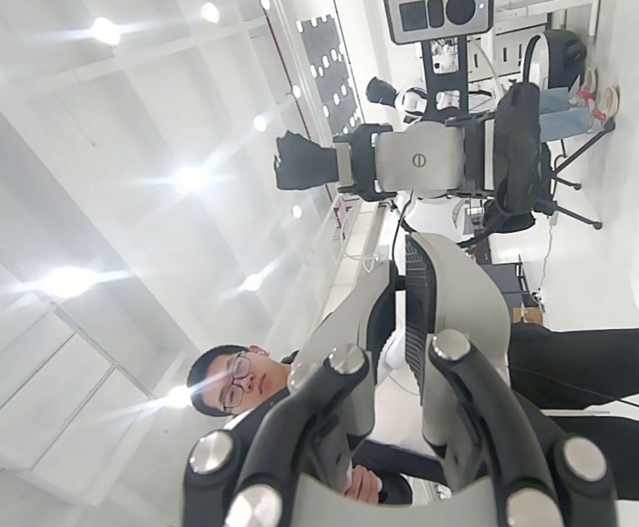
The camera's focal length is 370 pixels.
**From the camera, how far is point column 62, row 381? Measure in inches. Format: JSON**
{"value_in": 139.0}

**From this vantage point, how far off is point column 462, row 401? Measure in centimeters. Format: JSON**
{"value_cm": 7.4}

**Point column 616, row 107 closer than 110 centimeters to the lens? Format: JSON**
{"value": false}

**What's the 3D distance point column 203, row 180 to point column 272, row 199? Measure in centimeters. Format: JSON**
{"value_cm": 111.1}

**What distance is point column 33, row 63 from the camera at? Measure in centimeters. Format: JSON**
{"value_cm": 344.7}

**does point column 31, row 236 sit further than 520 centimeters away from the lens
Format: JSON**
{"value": false}

